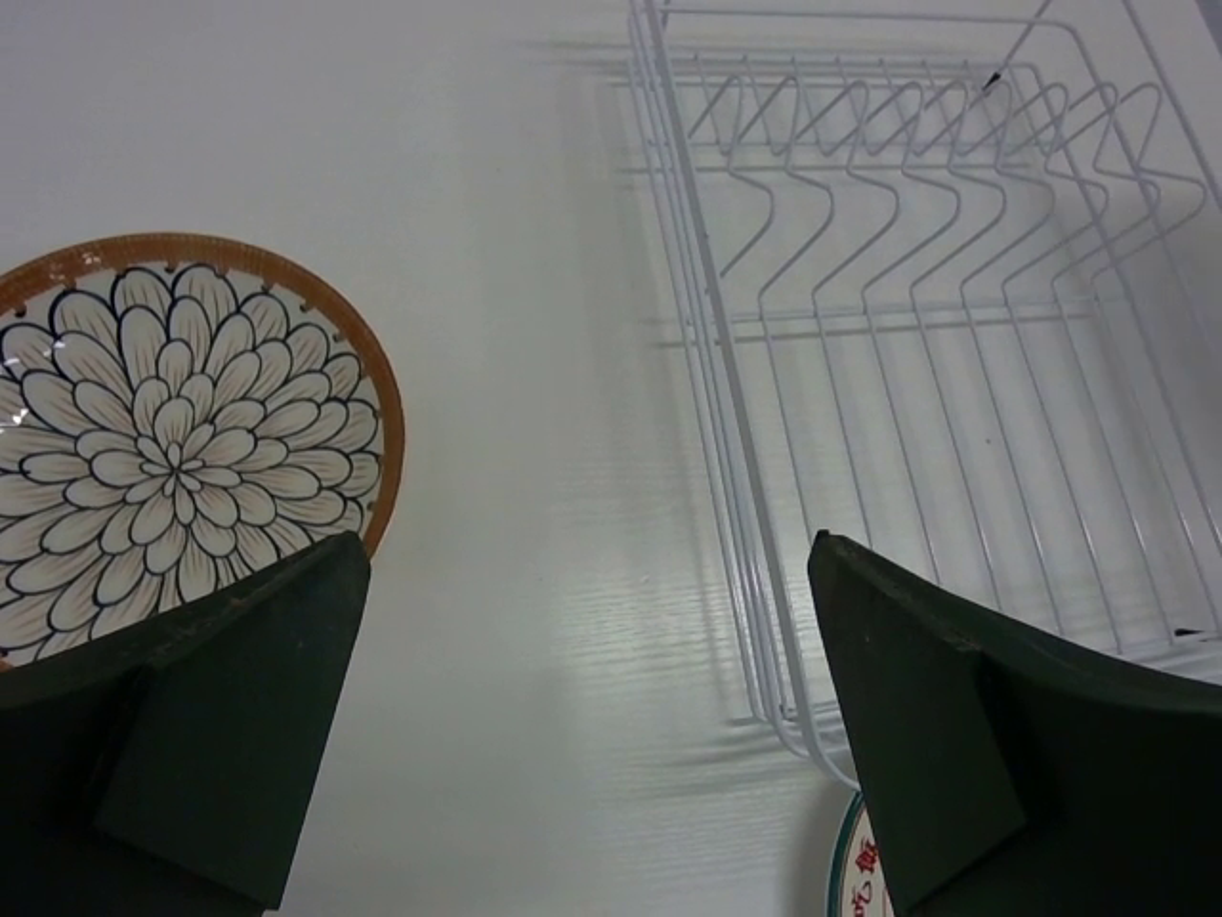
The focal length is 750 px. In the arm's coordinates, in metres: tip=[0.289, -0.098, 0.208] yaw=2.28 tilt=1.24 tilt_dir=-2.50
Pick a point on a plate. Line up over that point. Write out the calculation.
Plate: pixel (201, 411)
Going straight down, the gripper lands at: (520, 661)
Offset right in the image ≈ -0.149 m
Offset up in the image ≈ 0.108 m
Image right, in the arm's axes = (cos(yaw), sin(yaw)) = (cos(2.28), sin(2.28)) = (-0.651, 0.759)
Image up, in the arm's axes = (-sin(yaw), cos(yaw)) = (-0.759, -0.651)
Move = offset right × image right + offset up × image up = -0.149 × (-0.651, 0.759) + 0.108 × (-0.759, -0.651) = (0.015, -0.183) m
New position = tip + move = (0.289, -0.098) + (0.015, -0.183) = (0.304, -0.281) m
Length of the move = √(0.015² + (-0.183)²) = 0.184 m
Lined up before moving (within 0.02 m)? 0.184 ≥ 0.02, so no
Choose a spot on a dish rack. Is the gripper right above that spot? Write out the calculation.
Dish rack: pixel (944, 220)
Going straight down, the gripper lands at: (520, 661)
Offset right in the image ≈ 0.248 m
Offset up in the image ≈ 0.261 m
Image right, in the arm's axes = (cos(yaw), sin(yaw)) = (cos(2.28), sin(2.28)) = (-0.651, 0.759)
Image up, in the arm's axes = (-sin(yaw), cos(yaw)) = (-0.759, -0.651)
Move = offset right × image right + offset up × image up = 0.248 × (-0.651, 0.759) + 0.261 × (-0.759, -0.651) = (-0.360, 0.018) m
New position = tip + move = (0.289, -0.098) + (-0.360, 0.018) = (-0.071, -0.080) m
Length of the move = √((-0.360)² + 0.018²) = 0.360 m
Lined up (within 0.02 m)? 0.360 ≥ 0.02, so no
